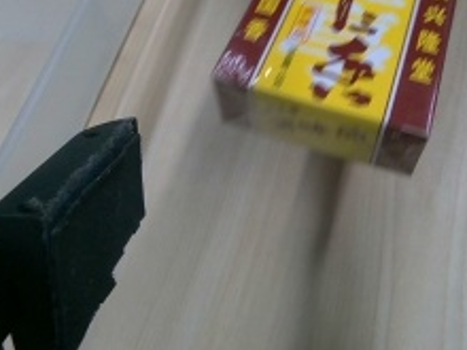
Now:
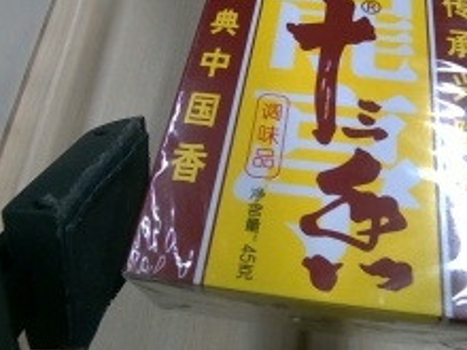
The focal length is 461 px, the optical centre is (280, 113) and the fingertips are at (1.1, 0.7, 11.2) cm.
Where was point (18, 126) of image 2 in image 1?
[125, 55]
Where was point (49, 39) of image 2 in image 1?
out of view
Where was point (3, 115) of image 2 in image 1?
[115, 44]
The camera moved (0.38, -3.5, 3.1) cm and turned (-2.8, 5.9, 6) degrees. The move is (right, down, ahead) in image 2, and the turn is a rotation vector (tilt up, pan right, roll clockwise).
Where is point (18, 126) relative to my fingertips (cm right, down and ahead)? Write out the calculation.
In image 1: (125, 55)
Lens distortion: small
With the camera's turn undone = (125, 55) rotated by (2.8, -5.9, -6) degrees = (62, 49)
Parallax in y = 49 − 126 = -77 px
Pixels from centre = 49 − 113 = -64 px
Depth = (focal length × move down − pixels from centre × move ahead) ÷ parallax = (461 × (-3.5) − (-64) × 3.1) ÷ (-77) = (-1613.5 − (-198.4)) ÷ (-77) = -1415.1 ÷ (-77) = 18.4 cm
Right of the camera = (x − centre x) × depth ÷ focal length = (18 − 280) × 18.4 ÷ 461 = -10.5 cm
Down from the camera = (y − centre y) × depth ÷ focal length = (126 − 113) × 18.4 ÷ 461 = 0.5 cm
Offset = (right, down, depth) − fingertips = (-10.5, 0.5, 18.4) − (1.1, 0.7, 11.2) = (-11.6, -0.2, 7.2) cm
If I closed now, would that point be between the fingertips? no
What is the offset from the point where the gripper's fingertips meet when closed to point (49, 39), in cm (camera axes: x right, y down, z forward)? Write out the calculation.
In image 1: out of view, so can't triangulate
Depth by eye ≈ 20.4 cm
Right of the camera = (x − centre x) × depth ÷ focal length = (49 − 280) × 20.4 ÷ 461 = -10.2 cm
Down from the camera = (y − centre y) × depth ÷ focal length = (39 − 113) × 20.4 ÷ 461 = -3.3 cm
Offset = (right, down, depth) − fingertips = (-10.2, -3.3, 20.4) − (1.1, 0.7, 11.2) = (-11.3, -4.0, 9.2) cm
If I closed now, would that point be between the fingertips? no
